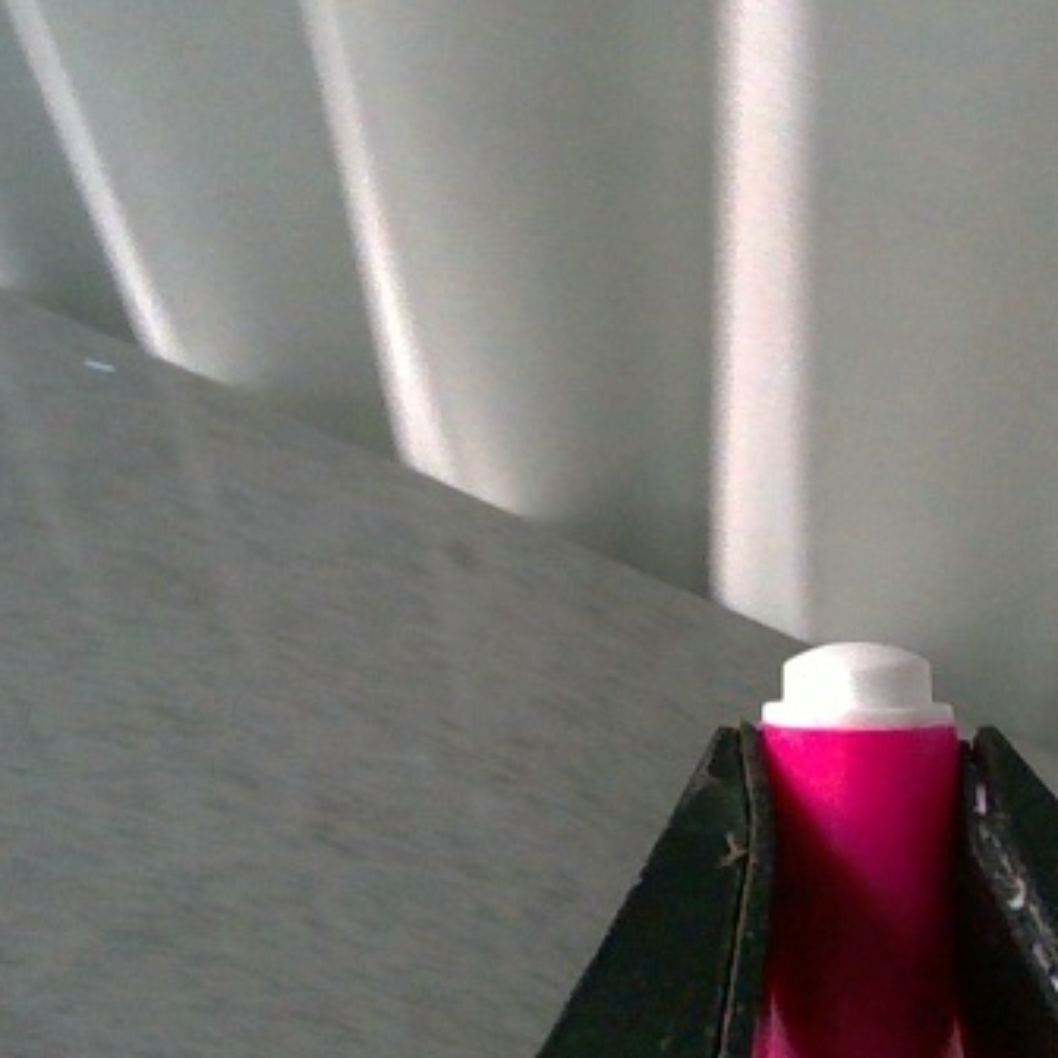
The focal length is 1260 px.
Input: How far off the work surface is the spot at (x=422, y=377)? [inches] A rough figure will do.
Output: 2
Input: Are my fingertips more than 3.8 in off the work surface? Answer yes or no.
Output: yes
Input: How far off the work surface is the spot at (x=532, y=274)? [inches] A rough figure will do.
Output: 3
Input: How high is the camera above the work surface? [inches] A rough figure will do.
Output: 12
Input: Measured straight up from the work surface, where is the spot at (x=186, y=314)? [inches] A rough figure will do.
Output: 1
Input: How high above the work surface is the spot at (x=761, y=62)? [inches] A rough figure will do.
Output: 7
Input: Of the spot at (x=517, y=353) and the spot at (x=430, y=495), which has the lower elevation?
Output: spot at (x=430, y=495)
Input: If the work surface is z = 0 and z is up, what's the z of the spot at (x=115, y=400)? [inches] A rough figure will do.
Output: 0
